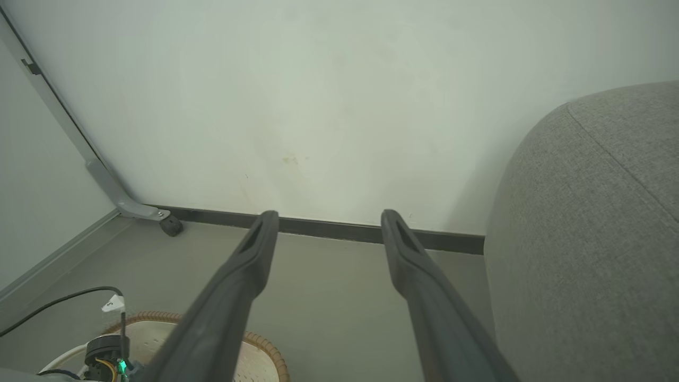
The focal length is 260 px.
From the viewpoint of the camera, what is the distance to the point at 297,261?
1.904ft

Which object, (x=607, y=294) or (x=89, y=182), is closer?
(x=607, y=294)

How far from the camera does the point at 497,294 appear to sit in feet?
0.979

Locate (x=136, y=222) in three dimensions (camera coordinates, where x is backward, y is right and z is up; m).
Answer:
(-0.827, -0.659, -0.039)

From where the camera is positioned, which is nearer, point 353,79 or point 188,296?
point 353,79

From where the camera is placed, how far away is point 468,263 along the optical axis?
1.617ft

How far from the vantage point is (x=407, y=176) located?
1.497ft

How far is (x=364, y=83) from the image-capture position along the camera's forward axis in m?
0.385

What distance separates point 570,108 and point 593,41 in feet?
0.351

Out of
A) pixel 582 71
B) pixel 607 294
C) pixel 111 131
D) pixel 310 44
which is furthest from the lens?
pixel 111 131

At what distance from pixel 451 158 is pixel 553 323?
0.955 feet

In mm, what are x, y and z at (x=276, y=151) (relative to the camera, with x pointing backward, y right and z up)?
(-516, -123, 119)

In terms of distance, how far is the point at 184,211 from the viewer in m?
0.755

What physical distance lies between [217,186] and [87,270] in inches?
17.59

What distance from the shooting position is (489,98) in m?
0.341

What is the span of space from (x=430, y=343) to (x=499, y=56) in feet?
1.240

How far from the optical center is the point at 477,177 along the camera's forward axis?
41.5 cm

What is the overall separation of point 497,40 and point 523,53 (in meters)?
0.035

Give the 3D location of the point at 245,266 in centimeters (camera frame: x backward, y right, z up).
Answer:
(-8.2, -3.0, -1.8)

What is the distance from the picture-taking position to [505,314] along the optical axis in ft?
0.858

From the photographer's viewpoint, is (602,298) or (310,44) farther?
(310,44)

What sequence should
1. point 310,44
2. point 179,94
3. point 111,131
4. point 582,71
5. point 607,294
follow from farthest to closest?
point 111,131 > point 179,94 > point 310,44 > point 582,71 > point 607,294
